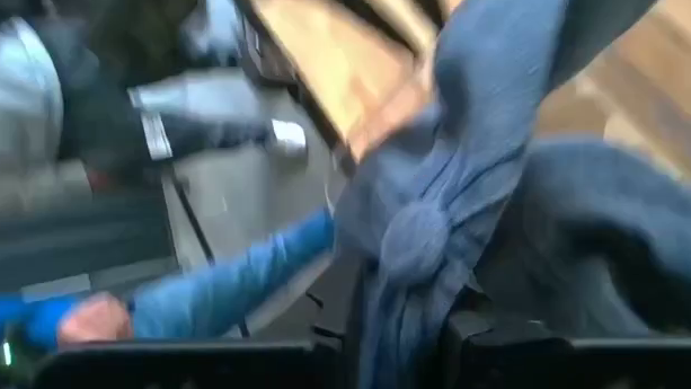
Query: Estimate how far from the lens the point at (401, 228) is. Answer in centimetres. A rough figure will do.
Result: 9 centimetres.
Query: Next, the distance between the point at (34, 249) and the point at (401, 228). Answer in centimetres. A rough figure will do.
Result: 214 centimetres
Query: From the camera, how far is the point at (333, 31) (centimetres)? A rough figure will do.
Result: I'd say 37 centimetres.
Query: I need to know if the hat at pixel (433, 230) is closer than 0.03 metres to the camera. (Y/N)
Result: N
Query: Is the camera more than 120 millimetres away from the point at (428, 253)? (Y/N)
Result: N
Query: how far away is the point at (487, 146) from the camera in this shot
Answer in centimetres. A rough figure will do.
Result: I'd estimate 9 centimetres.
